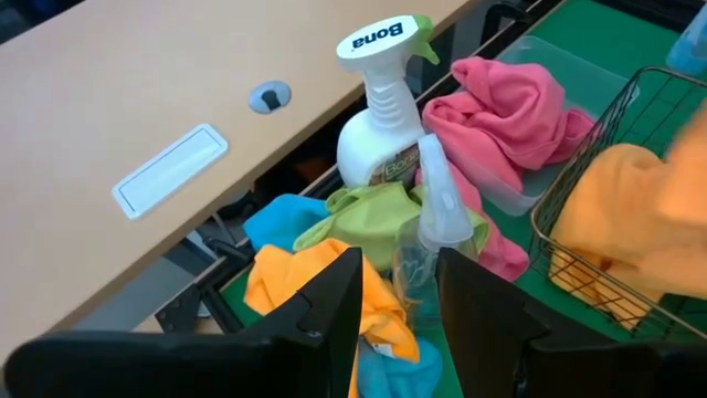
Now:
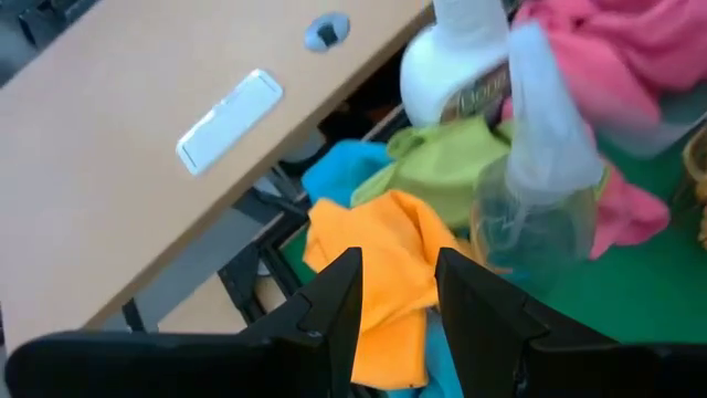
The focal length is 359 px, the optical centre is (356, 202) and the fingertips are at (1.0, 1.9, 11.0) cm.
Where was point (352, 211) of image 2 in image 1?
[295, 255]
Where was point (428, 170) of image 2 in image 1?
[359, 223]
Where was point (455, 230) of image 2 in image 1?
[380, 271]
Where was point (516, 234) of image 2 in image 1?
[426, 275]
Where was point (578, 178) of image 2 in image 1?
[459, 236]
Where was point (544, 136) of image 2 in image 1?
[440, 207]
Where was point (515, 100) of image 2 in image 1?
[423, 175]
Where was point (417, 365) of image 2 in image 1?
[351, 386]
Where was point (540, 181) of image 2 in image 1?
[438, 235]
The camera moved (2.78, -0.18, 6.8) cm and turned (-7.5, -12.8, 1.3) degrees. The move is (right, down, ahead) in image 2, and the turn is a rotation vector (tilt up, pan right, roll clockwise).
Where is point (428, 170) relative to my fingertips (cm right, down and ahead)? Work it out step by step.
Same point in image 1: (359, 223)
Lens distortion: small
Without the rotation = (359, 223) rotated by (7.5, 12.8, -1.3) degrees = (441, 175)
Disparity in x = 441 − 428 = 13 px
Pixels from centre = 441 − 356 = 85 px
Depth = (focal length × move right − pixels from centre × move ahead) ÷ disparity = (359 × 2.78 − 85 × 6.8) ÷ 13 = (998.02 − 578) ÷ 13 = 420.02 ÷ 13 = 32.3 cm
Right of the camera = (x − centre x) × depth ÷ focal length = (428 − 356) × 32.3 ÷ 359 = 6.5 cm
Down from the camera = (y − centre y) × depth ÷ focal length = (170 − 202) × 32.3 ÷ 359 = -2.9 cm
Offset = (right, down, depth) − fingertips = (6.5, -2.9, 32.3) − (1.0, 1.9, 11.0) = (5.5, -4.8, 21.3) cm
Between the fingers? no
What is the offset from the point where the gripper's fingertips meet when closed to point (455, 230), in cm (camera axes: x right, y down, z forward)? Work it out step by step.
Same point in image 1: (380, 271)
Lens distortion: small
Without the rotation = (380, 271) rotated by (7.5, 12.8, -1.3) degrees = (463, 223)
Disparity in x = 463 − 455 = 8 px, too small to triangulate
Estimated depth ≈ 33.4 cm
Right of the camera = (x − centre x) × depth ÷ focal length = (455 − 356) × 33.4 ÷ 359 = 9.2 cm
Down from the camera = (y − centre y) × depth ÷ focal length = (230 − 202) × 33.4 ÷ 359 = 2.6 cm
Offset = (right, down, depth) − fingertips = (9.2, 2.6, 33.4) − (1.0, 1.9, 11.0) = (8.2, 0.7, 22.4) cm
Between the fingers? no
